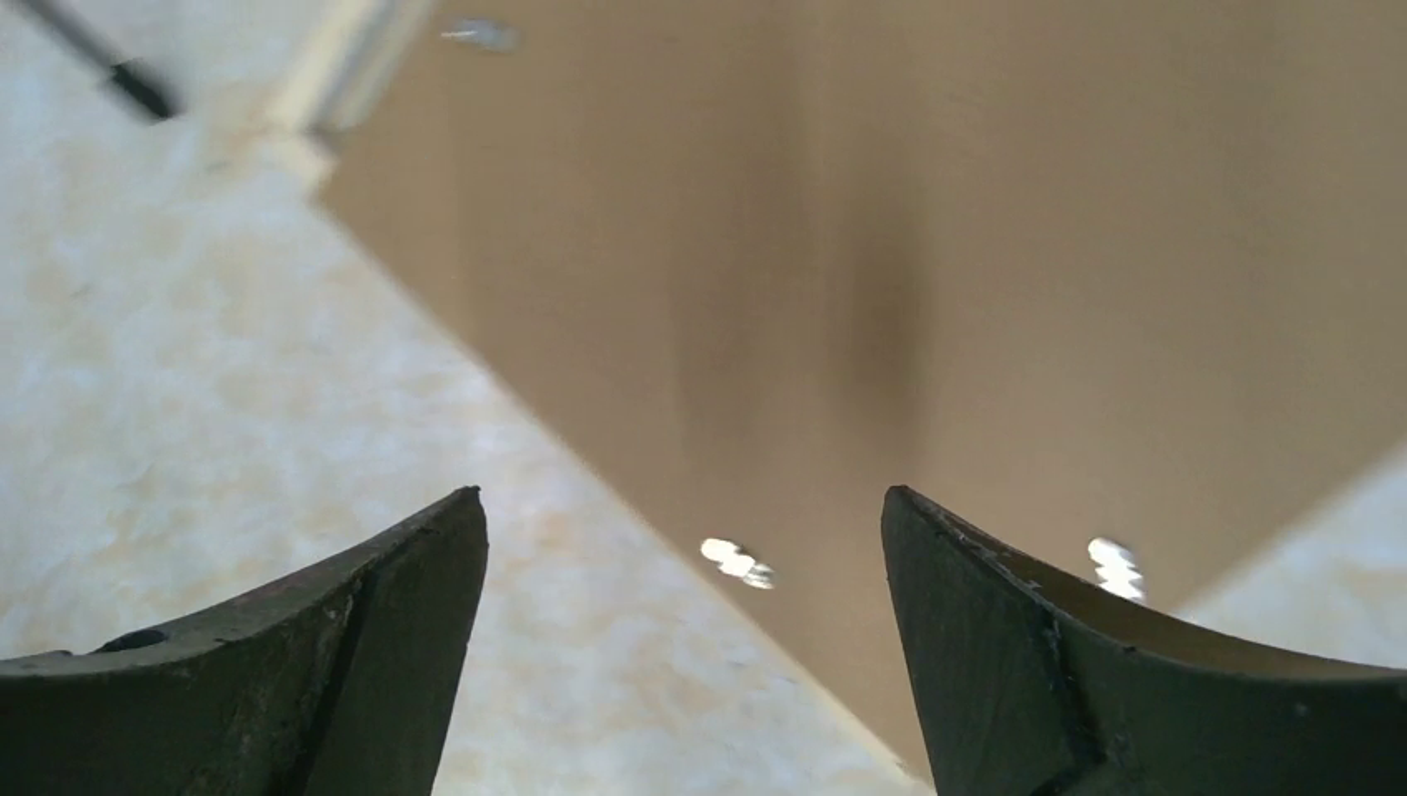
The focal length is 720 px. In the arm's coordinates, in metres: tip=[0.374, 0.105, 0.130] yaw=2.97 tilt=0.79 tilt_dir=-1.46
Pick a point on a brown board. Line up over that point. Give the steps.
Brown board: at (959, 247)
Spot straight below the gripper: (769, 429)
Offset right in the image ≈ 0.060 m
Offset up in the image ≈ 0.060 m
Image right, in the arm's axes = (cos(yaw), sin(yaw)) = (cos(2.97), sin(2.97)) = (-0.985, 0.171)
Image up, in the arm's axes = (-sin(yaw), cos(yaw)) = (-0.171, -0.985)
Move = offset right × image right + offset up × image up = 0.060 × (-0.985, 0.171) + 0.060 × (-0.171, -0.985) = (-0.069, -0.049) m
Target = tip + move = (0.374, 0.105) + (-0.069, -0.049) = (0.305, 0.056) m
Distance to move = √((-0.069)² + (-0.049)²) = 0.085 m
Lined up already (within 0.02 m)? 0.085 ≥ 0.02, so no
